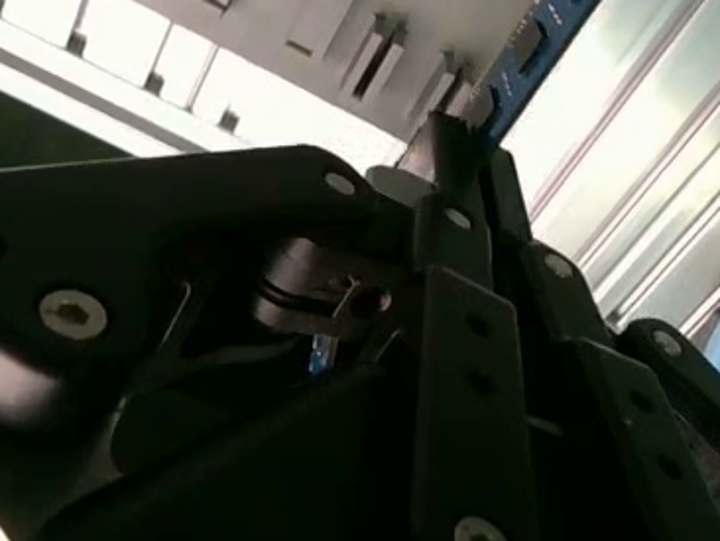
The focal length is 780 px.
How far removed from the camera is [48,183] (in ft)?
0.29

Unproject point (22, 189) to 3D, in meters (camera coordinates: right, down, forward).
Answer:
(-0.037, -0.009, 0.086)

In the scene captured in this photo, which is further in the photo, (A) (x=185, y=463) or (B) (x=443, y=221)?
(B) (x=443, y=221)

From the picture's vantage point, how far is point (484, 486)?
7.5 centimetres

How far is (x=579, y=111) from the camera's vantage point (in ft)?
1.20

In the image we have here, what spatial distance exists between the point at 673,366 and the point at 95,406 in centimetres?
8.4

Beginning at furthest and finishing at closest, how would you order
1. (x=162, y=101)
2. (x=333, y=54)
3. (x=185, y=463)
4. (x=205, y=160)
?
(x=162, y=101), (x=333, y=54), (x=205, y=160), (x=185, y=463)

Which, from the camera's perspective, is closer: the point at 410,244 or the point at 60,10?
the point at 410,244

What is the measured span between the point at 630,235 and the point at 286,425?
0.36 metres

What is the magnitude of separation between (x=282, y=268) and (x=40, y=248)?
3.8cm

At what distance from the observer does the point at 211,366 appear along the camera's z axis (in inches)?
4.12

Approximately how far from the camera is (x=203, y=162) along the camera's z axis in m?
0.10

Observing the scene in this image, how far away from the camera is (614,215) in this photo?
397 mm

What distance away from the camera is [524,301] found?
0.404ft

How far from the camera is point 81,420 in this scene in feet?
0.25

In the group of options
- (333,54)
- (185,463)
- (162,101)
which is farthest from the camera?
(162,101)

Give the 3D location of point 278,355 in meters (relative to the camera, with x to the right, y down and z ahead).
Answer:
(-0.011, 0.012, 0.112)

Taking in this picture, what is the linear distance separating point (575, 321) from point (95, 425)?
0.07 m

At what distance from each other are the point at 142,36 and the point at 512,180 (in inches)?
10.40

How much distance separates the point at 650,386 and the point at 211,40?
299mm

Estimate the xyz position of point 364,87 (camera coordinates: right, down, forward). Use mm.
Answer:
(2, -82, 346)

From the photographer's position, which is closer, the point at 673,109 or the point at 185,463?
the point at 185,463

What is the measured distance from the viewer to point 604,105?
0.36 metres
